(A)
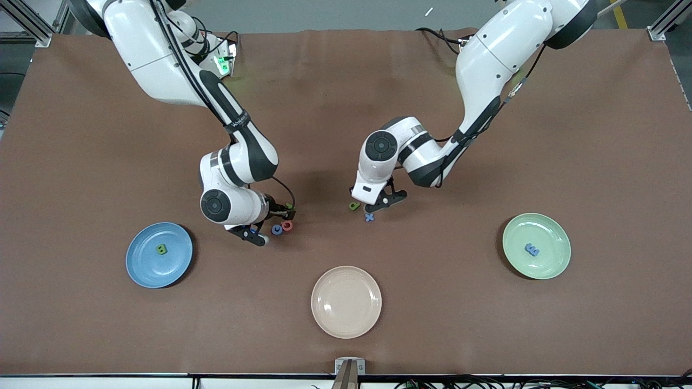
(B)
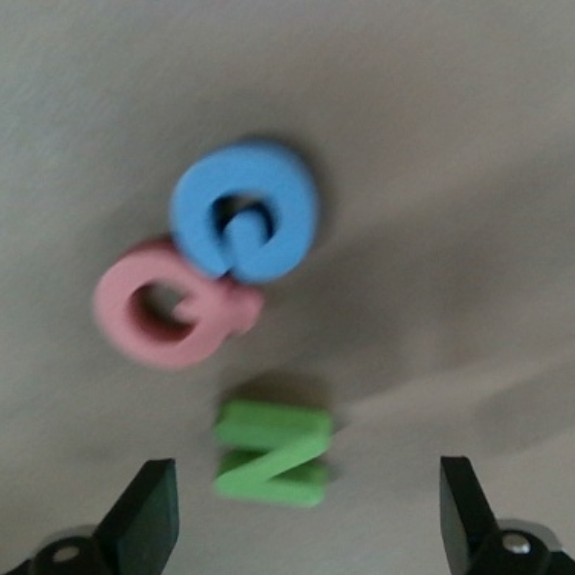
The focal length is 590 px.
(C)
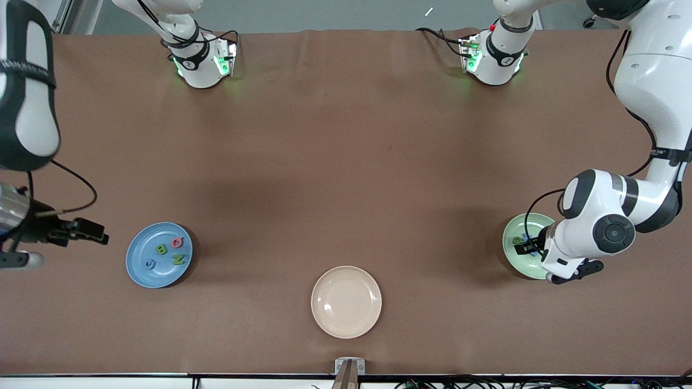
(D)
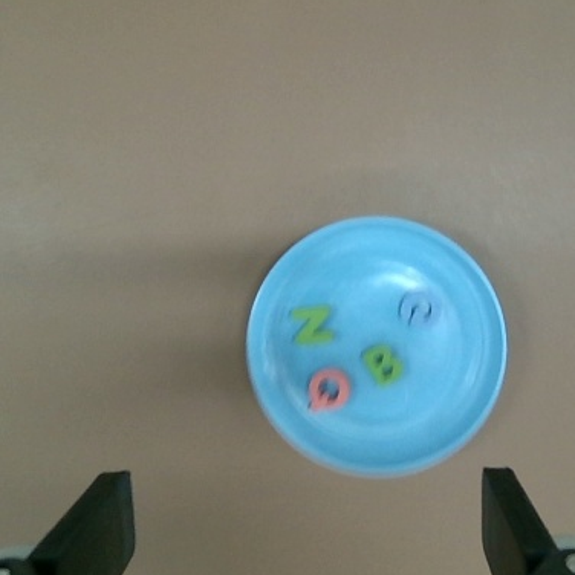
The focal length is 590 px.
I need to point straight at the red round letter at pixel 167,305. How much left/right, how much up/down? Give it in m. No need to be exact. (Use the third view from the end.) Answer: left: 0.04, then up: 0.05
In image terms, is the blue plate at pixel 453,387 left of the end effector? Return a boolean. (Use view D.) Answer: false
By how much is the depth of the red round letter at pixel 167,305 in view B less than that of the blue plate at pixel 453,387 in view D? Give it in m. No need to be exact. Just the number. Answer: 0.31
